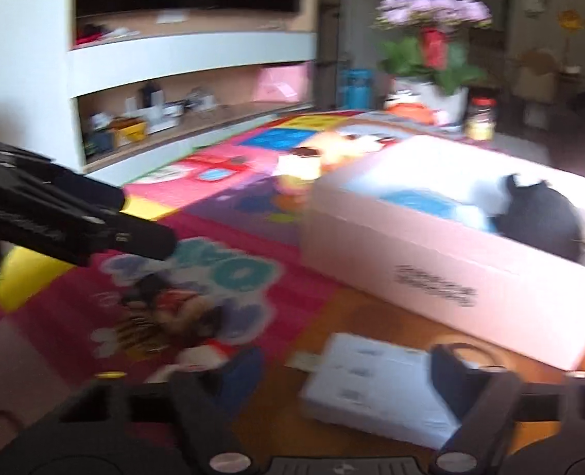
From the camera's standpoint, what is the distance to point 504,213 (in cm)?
27.3

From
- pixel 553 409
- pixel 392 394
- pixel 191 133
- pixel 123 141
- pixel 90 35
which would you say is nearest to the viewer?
pixel 553 409

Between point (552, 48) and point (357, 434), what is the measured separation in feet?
19.00

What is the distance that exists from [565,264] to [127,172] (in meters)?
1.76

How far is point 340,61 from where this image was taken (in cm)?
277.0

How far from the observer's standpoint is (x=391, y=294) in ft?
0.78

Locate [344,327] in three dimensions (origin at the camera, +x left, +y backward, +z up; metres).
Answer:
(-0.031, -0.225, -0.054)

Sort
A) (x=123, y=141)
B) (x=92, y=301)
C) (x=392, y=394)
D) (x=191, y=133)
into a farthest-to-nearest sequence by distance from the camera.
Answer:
(x=191, y=133), (x=123, y=141), (x=92, y=301), (x=392, y=394)

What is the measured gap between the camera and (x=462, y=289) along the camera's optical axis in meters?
0.20

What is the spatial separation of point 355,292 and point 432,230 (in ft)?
0.24

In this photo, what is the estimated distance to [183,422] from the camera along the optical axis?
0.07 meters

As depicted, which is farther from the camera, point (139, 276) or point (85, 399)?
point (139, 276)

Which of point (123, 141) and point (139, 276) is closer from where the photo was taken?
point (139, 276)

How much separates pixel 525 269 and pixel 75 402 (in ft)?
0.67

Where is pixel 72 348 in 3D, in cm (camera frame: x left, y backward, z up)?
(14.0, -20.6, -6.6)

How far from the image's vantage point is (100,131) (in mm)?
1583

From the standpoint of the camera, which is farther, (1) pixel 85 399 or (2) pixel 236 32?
(2) pixel 236 32

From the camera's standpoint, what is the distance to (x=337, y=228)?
0.25m

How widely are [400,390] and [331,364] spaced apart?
0.117 ft

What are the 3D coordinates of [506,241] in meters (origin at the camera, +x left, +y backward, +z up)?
(-0.112, -0.180, -0.001)

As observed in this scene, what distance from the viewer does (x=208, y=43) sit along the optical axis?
5.930ft

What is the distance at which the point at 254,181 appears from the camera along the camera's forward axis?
44.2cm

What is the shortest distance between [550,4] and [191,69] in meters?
5.05
